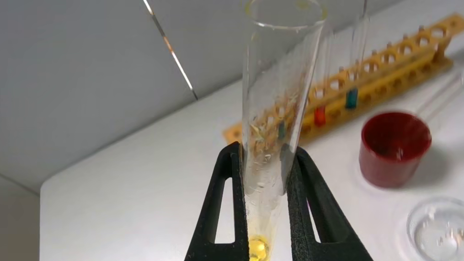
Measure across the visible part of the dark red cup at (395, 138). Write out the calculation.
True size ~ 10.7 cm
Opposite edges: (391, 187), (398, 111)
Apparent size = sqrt((398 - 391)**2 + (187 - 111)**2) = 76 px
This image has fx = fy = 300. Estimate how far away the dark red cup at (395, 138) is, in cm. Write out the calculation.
Depth = focal length * true size / apparent size = 300 * 10.7 / 76 = 42.2 cm
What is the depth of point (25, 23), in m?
0.419
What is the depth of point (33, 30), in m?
0.429
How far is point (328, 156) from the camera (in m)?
0.487
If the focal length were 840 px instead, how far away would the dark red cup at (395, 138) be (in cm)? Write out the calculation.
Depth = focal length * true size / apparent size = 840 * 10.7 / 76 = 118.3 cm
